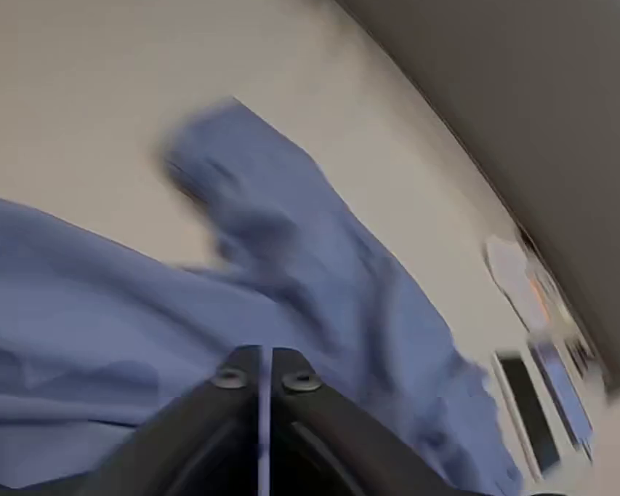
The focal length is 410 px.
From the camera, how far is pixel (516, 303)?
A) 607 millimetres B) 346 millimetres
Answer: A) 607 millimetres
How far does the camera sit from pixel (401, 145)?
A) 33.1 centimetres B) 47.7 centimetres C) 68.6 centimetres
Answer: C) 68.6 centimetres
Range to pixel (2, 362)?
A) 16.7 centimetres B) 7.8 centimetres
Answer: A) 16.7 centimetres
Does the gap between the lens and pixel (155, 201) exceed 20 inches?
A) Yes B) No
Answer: B) No
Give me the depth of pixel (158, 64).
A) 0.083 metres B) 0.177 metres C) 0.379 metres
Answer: C) 0.379 metres
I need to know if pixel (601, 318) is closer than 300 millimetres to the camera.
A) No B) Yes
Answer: A) No
